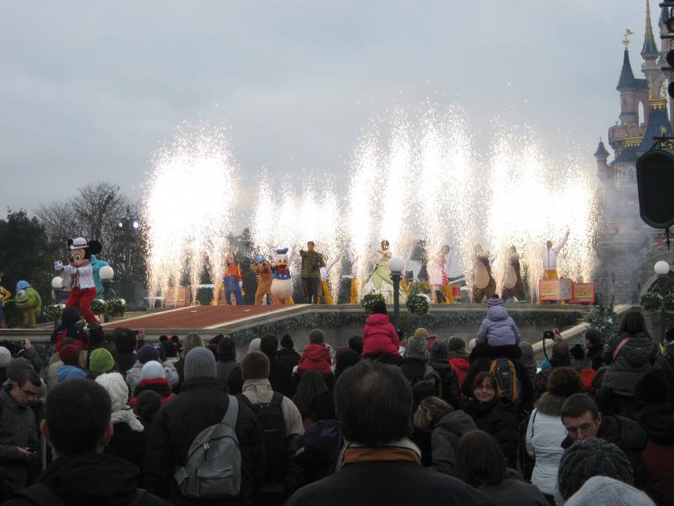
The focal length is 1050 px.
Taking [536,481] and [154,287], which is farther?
[154,287]

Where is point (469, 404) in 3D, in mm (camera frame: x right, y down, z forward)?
(1088, 1240, 8633)

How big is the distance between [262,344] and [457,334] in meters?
21.7

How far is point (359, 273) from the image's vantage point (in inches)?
1836

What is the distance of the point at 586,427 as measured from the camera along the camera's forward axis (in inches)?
246

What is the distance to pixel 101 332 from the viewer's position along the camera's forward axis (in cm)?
1298

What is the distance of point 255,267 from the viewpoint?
32094 millimetres

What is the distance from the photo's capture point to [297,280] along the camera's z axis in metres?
66.2

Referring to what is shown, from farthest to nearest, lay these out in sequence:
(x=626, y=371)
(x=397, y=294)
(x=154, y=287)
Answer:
(x=154, y=287)
(x=397, y=294)
(x=626, y=371)

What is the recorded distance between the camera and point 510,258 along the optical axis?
3300 centimetres

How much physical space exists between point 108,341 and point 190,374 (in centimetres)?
740

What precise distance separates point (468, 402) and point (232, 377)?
234 centimetres

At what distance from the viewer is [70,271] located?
24797 millimetres

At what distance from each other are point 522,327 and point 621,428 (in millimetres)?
26289

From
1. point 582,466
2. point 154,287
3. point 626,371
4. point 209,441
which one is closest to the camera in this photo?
point 582,466

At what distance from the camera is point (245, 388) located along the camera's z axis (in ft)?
26.2

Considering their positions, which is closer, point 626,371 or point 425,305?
point 626,371

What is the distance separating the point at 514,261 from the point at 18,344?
17.8 m

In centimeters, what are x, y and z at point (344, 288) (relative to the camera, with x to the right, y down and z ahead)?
(44, 222, 6538)

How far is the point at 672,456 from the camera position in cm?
641

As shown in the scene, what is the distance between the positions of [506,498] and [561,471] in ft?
2.45

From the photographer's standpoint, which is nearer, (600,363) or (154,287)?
(600,363)

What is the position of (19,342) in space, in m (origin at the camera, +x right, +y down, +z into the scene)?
(-6.73, 1.90, 22.33)
